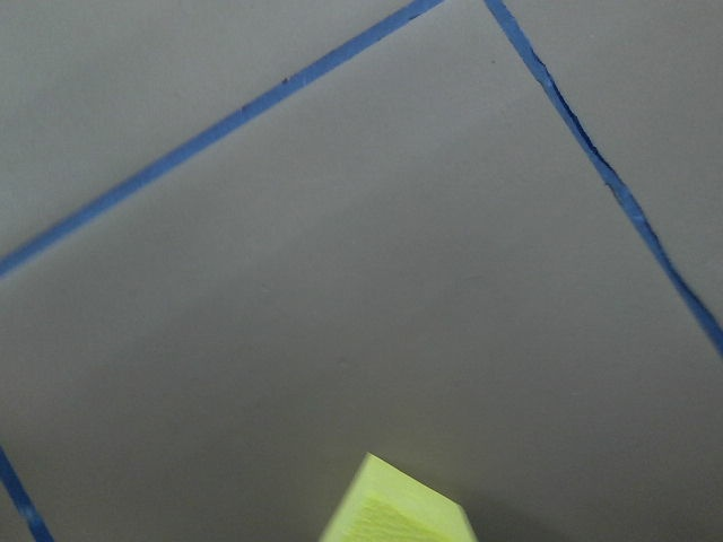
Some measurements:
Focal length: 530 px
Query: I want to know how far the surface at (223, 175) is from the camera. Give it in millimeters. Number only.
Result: 320
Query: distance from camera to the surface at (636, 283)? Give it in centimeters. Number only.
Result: 31.0
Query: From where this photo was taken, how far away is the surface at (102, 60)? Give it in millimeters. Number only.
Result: 325
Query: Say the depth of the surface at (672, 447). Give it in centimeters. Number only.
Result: 30.3
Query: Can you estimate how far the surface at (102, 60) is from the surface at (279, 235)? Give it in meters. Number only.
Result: 0.157
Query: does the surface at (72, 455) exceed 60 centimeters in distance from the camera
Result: no
